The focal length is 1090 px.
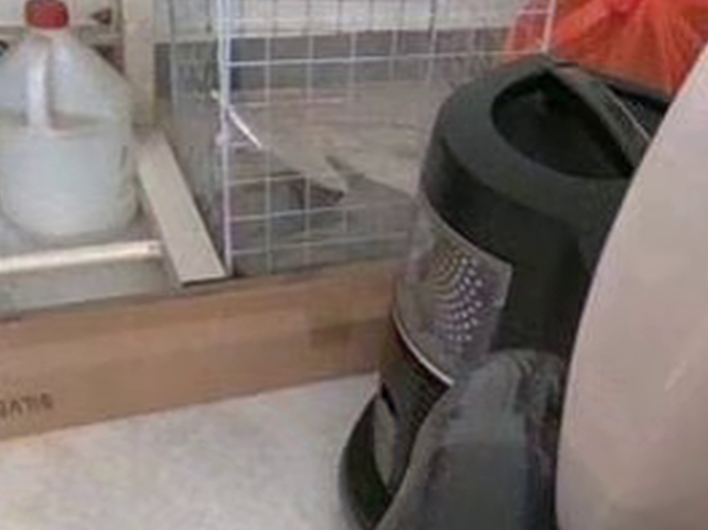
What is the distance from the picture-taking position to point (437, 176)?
0.76 metres

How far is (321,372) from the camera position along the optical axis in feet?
3.53

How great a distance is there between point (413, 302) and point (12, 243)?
0.58 meters

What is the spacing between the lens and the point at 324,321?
41.46 inches

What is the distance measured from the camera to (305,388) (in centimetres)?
107.9

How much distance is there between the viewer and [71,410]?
1.01 metres

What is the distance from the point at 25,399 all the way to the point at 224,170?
0.883 feet

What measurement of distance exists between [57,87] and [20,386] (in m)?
0.32

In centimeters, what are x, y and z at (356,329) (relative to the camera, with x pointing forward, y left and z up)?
(106.7, -0.5, -6.3)

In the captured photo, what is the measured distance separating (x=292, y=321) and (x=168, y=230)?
18.9cm

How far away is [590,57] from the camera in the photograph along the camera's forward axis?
1286 mm

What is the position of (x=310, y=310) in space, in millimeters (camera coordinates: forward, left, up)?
(1050, 37, -44)

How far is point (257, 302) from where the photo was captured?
1.04 metres

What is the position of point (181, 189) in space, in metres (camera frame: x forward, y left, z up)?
(1.215, 0.176, 0.077)

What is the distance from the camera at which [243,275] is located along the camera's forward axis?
1141mm

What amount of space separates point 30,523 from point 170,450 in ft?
0.43

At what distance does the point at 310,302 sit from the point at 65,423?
243 mm

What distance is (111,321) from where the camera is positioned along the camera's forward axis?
100.7 cm
